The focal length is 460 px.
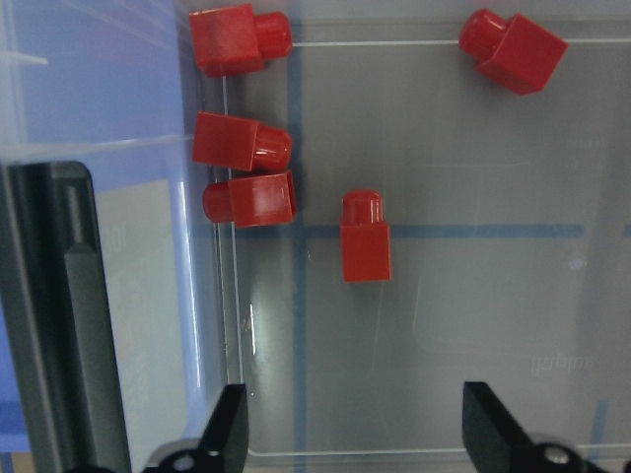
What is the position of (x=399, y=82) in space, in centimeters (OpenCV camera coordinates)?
(5.4, -10.4, 30.4)

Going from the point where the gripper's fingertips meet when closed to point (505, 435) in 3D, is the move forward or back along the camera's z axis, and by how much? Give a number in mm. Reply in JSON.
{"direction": "back", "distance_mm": 42}

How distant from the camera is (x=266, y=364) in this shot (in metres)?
0.350

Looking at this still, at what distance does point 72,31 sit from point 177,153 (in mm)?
99

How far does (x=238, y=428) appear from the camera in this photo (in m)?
0.140

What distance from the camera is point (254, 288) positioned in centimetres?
33.6

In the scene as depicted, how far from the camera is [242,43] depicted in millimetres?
265

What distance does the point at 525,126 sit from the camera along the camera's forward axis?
31.1cm

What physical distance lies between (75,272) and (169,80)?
0.489 ft

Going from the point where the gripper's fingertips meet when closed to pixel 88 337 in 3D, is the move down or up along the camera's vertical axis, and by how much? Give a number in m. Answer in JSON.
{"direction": "up", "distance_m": 0.022}

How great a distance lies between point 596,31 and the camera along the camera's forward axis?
0.297m

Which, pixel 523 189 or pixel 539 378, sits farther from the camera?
pixel 539 378

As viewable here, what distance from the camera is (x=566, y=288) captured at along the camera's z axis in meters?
0.337

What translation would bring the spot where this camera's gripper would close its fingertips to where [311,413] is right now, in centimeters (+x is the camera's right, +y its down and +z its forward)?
(-1.8, 8.0, 19.8)

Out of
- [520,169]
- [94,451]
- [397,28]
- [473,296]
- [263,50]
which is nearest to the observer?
[94,451]

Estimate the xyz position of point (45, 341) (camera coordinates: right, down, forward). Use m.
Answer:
(-0.093, 0.035, 0.156)

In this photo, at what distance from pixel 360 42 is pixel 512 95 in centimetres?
10.7

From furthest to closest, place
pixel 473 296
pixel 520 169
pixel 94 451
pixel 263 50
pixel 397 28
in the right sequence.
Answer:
pixel 473 296, pixel 520 169, pixel 397 28, pixel 263 50, pixel 94 451

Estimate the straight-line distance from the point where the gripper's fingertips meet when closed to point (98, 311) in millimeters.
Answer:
95

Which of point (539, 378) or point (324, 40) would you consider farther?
point (539, 378)

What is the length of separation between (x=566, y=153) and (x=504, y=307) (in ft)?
0.387

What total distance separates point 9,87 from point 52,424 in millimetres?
115

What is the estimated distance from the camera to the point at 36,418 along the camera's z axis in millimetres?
160

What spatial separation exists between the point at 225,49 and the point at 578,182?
0.827 feet

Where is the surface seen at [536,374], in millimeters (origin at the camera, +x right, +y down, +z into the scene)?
(169, 106, 353)

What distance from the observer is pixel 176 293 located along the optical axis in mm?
274

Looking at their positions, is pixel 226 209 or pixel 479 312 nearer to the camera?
pixel 226 209
